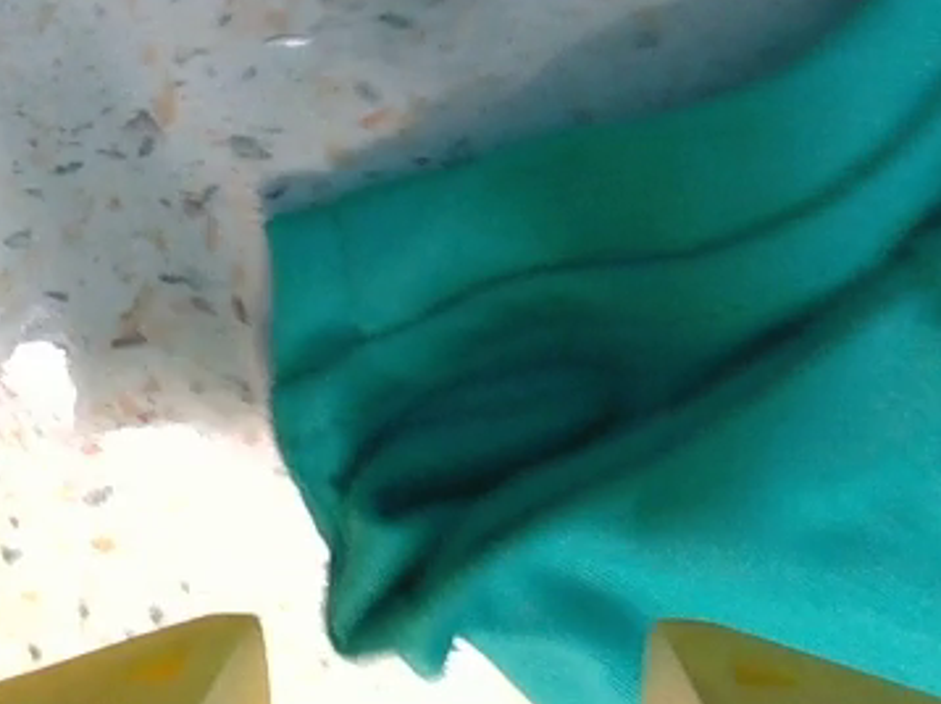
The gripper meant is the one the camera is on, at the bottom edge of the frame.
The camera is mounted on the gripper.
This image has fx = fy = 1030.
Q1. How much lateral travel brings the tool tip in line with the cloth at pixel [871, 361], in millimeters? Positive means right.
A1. 43

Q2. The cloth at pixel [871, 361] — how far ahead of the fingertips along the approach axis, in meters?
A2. 0.025

